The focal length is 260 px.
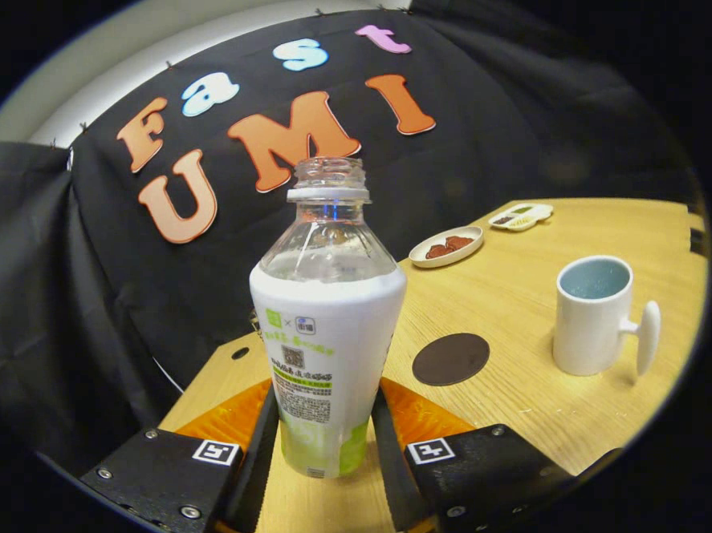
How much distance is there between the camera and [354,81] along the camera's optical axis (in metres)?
0.649

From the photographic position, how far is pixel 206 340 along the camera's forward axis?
0.694 meters

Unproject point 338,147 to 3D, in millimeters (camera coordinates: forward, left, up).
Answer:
(670, 41, 383)

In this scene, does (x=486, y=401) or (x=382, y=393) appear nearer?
(x=382, y=393)

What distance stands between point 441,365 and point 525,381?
0.353 ft

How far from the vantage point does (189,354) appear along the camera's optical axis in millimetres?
684

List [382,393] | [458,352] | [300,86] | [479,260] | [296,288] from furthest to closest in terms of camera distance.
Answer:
[300,86] → [479,260] → [458,352] → [382,393] → [296,288]

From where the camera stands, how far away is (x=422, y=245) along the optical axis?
26.94 inches

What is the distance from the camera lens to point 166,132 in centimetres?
58.7

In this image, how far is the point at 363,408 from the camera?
0.104 m

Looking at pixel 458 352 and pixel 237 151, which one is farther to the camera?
pixel 237 151

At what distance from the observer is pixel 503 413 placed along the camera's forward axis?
0.559 ft

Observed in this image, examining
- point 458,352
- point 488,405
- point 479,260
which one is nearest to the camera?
point 488,405

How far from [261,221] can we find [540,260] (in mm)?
668

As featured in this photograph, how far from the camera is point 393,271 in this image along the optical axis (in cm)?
9.4

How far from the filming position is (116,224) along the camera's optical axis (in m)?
0.594

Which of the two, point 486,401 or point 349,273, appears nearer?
point 349,273

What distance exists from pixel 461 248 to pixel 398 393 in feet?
1.587

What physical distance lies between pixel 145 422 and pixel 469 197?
131.7 centimetres

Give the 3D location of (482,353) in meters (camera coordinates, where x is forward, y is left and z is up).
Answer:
(0.266, -0.149, -0.113)

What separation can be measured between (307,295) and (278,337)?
24mm

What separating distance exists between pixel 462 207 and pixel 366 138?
14.81 inches

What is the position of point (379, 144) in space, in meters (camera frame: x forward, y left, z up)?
(0.691, -0.077, 0.407)
